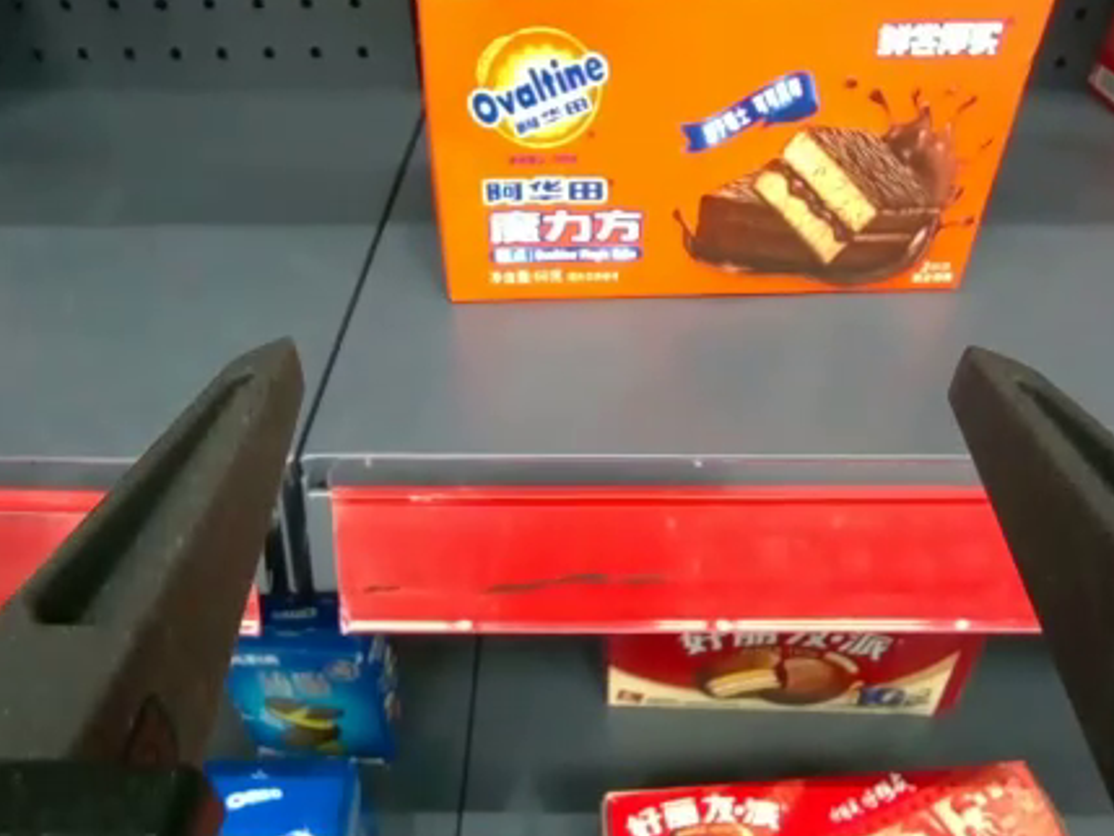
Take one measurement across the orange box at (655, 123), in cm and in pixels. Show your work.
Actual span ≈ 17.4 cm
Edge pixels: (428, 127), (1010, 119)
Apparent span = √((1010 - 428)² + (127 - 119)²) = 582 px
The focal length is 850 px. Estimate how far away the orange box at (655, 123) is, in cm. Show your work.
Distance = focal length · actual span / apparent span = 850 · 17.4 / 582 = 25.4 cm
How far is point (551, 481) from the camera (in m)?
0.233
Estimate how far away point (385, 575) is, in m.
0.231
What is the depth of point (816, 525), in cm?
23.2
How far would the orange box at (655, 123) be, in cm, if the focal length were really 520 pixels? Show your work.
Distance = focal length · actual span / apparent span = 520 · 17.4 / 582 = 15.5 cm
